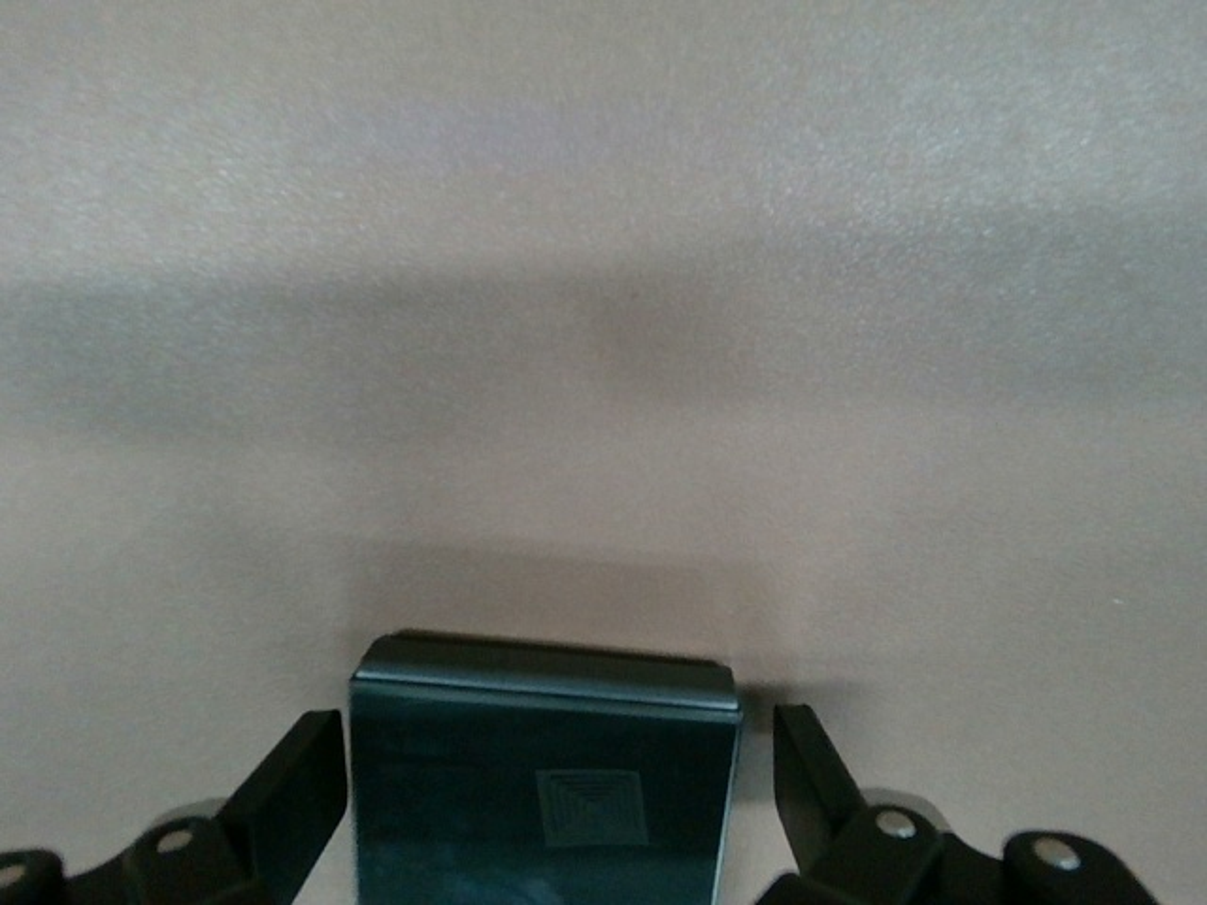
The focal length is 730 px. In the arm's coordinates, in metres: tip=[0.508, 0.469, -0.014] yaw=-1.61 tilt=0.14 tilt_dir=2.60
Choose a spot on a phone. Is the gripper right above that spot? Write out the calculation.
Phone: at (544, 773)
Spot straight below the gripper: (560, 721)
Offset right in the image ≈ 0.001 m
Offset up in the image ≈ 0.009 m (measured in the arm's xy plane; from this camera angle, the point appears below the landing spot)
Image right, in the arm's axes = (cos(yaw), sin(yaw)) = (cos(-1.61), sin(-1.61)) = (-0.039, -0.999)
Image up, in the arm's axes = (-sin(yaw), cos(yaw)) = (0.999, -0.039)
Move = offset right · image right + offset up · image up = 0.001 · (-0.039, -0.999) + 0.009 · (0.999, -0.039) = (0.009, -0.001) m
Goal = tip + move = (0.508, 0.469) + (0.009, -0.001) = (0.517, 0.468) m
Length of the move = √(0.009² + (-0.001)²) = 0.009 m
Lined up (within 0.02 m)? 0.009 < 0.02, so yes
